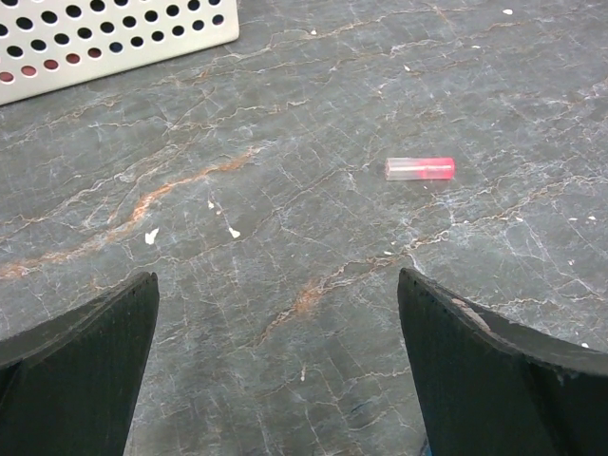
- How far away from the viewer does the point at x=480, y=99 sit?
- 28.5 cm
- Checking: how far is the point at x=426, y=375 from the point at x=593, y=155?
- 21.8 cm
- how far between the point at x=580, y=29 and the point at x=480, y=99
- 11.8 cm
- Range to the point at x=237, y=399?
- 18.7 cm
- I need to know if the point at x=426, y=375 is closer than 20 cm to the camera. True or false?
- true
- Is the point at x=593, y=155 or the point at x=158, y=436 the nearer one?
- the point at x=158, y=436
